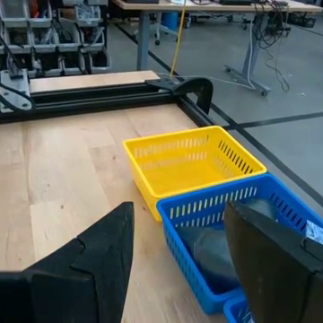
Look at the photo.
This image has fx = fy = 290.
Is the bins seen at column 177, row 215 farther from the camera than the point at column 297, row 191? Nope
Is the point at column 217, row 194 farther from the camera than the point at column 302, row 178? Nope
Is the point at column 25, row 239 farther from the camera than the point at column 307, row 64? Nope
Is the point at column 66, row 110 farther from the camera than the point at column 31, row 239? Yep
In three-dimensional space, how far apart are the point at column 31, row 239 and the bins seen at column 177, row 215? Report lengths in centimeters. No need to be exact. 16 centimeters
